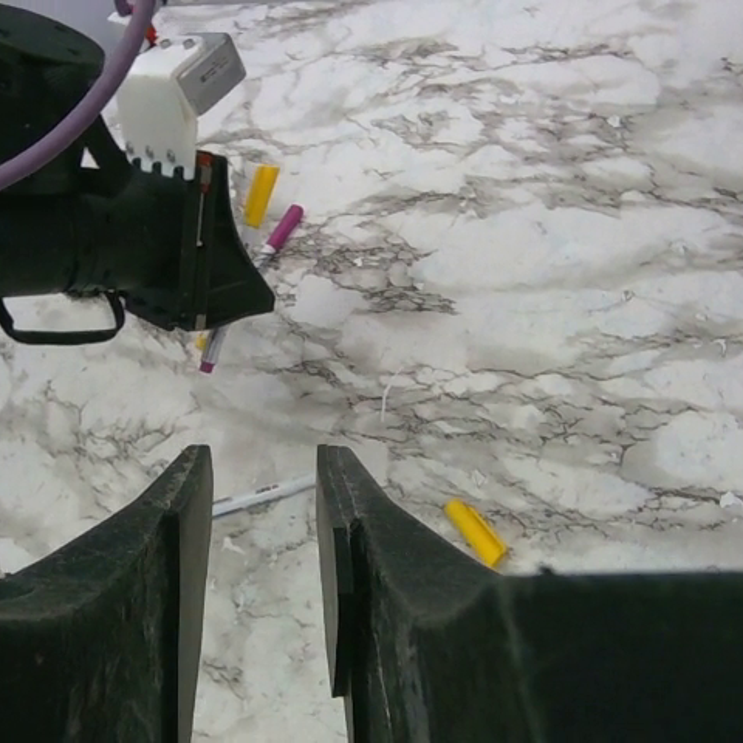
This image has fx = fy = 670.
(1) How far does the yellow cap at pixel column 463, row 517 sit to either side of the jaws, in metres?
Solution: For the yellow cap at pixel column 463, row 517: 0.098 metres to the right.
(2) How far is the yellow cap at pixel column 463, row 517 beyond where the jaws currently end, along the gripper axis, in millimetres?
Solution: 92 millimetres or so.
